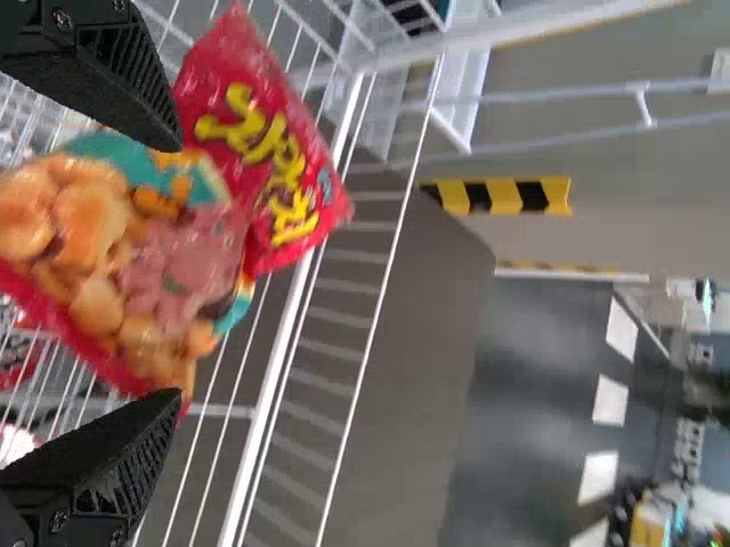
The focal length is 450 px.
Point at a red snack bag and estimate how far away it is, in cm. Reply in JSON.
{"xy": [242, 113], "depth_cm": 27.4}
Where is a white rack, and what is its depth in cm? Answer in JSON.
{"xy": [373, 68], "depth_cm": 43.1}
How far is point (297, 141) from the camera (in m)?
0.293
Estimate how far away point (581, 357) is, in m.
4.790
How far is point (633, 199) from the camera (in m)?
1.228
